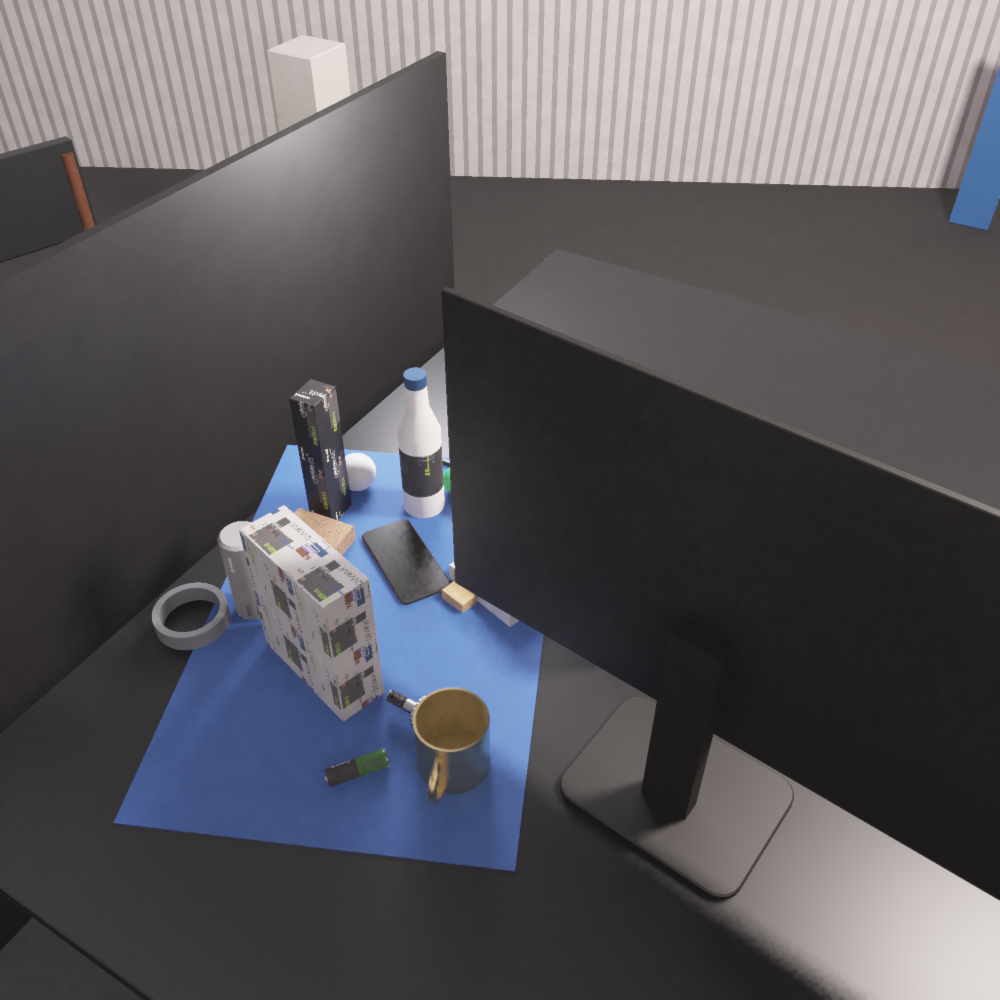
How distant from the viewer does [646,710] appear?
1.153 m

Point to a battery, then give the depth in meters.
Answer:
[356,767], 1.083 meters

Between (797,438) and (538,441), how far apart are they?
0.854ft

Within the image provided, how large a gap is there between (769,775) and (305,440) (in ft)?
2.356

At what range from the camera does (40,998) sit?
1.616 metres

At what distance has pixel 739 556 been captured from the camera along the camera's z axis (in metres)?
0.820

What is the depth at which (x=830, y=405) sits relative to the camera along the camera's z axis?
161.8 cm

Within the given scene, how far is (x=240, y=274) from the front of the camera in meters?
1.617

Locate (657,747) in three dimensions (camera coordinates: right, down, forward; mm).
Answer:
(162, 255, 1003)

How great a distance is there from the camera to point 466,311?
86.9cm

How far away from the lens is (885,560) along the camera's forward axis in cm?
72.8

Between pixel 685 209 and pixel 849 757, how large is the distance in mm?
3249

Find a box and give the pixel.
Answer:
[314, 610]

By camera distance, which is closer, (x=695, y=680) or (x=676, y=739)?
(x=695, y=680)

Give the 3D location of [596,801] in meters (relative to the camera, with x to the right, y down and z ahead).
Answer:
(0.105, 0.329, 1.064)

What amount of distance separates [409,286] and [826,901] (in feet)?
4.881

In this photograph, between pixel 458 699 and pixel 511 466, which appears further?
pixel 458 699

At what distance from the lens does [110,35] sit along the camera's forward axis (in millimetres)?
3738

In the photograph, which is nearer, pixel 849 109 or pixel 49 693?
pixel 49 693
